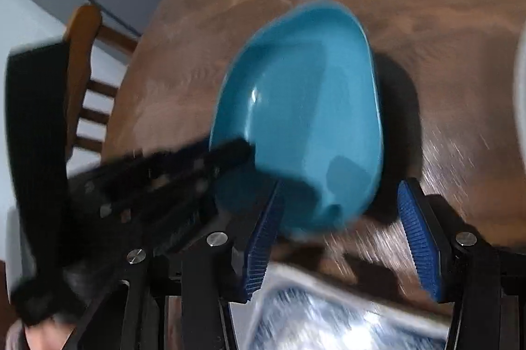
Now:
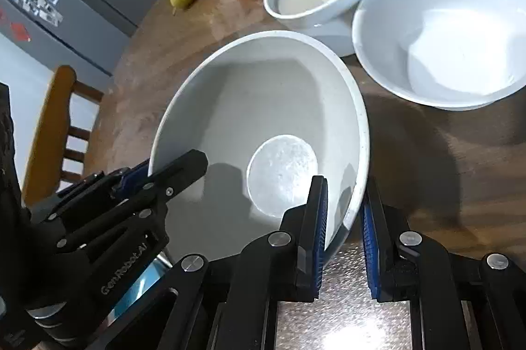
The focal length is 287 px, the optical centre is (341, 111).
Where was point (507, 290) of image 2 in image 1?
on the gripper
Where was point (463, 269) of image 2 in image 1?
on the gripper
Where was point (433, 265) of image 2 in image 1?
on the gripper
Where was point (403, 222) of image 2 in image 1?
on the gripper
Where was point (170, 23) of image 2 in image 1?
out of view
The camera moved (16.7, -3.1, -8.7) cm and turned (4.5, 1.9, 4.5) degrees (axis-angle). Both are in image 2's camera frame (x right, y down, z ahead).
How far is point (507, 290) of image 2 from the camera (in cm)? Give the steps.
Match in image 1: it moves with the camera, so can't triangulate
Depth ~ 5.3 cm
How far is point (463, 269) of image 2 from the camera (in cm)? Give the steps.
Match in image 1: it moves with the camera, so can't triangulate
Depth ~ 6.8 cm
